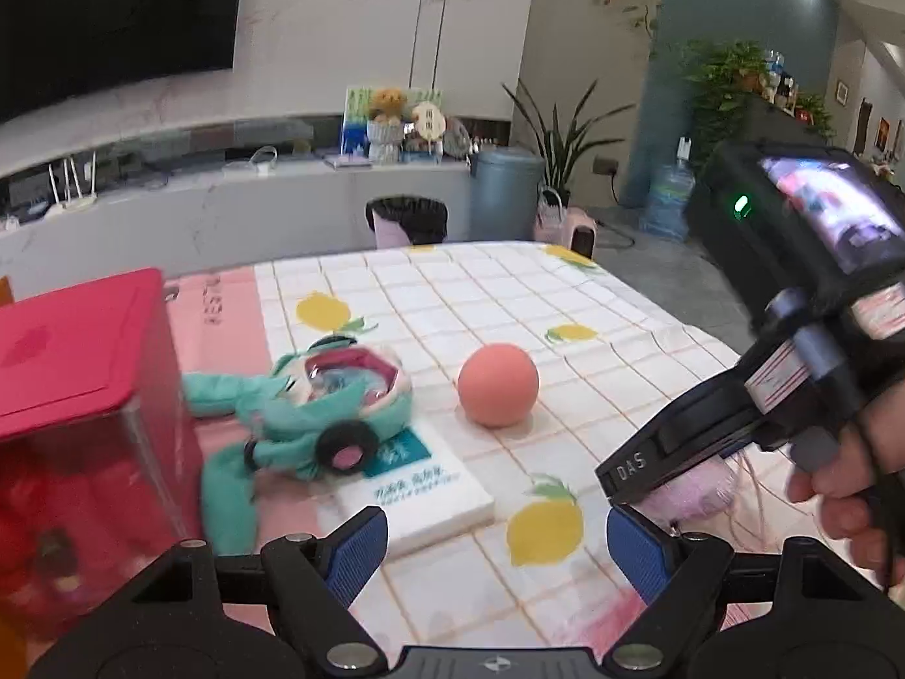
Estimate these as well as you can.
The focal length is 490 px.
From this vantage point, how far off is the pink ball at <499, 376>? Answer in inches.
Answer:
approximately 11.0 in
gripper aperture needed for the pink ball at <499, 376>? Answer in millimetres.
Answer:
approximately 47 mm
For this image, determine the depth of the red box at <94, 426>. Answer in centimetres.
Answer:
approximately 11.1 cm
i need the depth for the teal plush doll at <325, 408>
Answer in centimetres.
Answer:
approximately 22.4 cm
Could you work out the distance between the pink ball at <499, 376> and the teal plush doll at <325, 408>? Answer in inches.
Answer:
approximately 4.0 in
